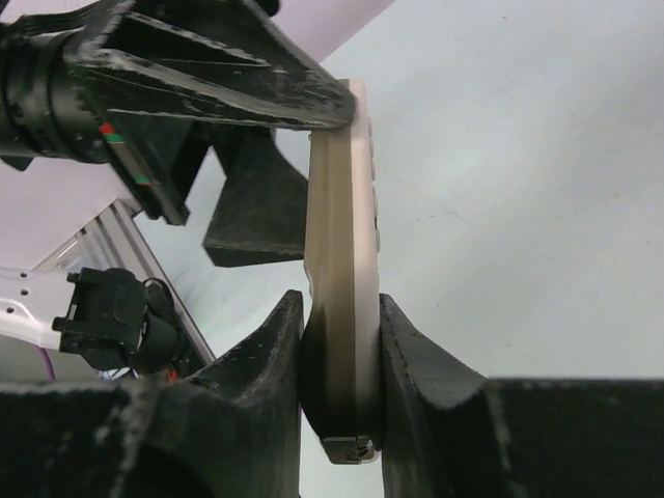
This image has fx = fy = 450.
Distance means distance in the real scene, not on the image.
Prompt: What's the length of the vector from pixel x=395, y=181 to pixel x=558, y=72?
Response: Approximately 24.5 cm

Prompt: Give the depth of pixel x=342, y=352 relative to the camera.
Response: Approximately 10.7 cm

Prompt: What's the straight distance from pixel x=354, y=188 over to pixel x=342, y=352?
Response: Approximately 5.1 cm

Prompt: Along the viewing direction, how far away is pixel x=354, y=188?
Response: Approximately 13.4 cm

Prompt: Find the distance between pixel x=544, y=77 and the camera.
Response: Approximately 54.9 cm

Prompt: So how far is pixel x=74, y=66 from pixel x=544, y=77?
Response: Approximately 56.1 cm

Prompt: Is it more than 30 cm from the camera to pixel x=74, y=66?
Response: No

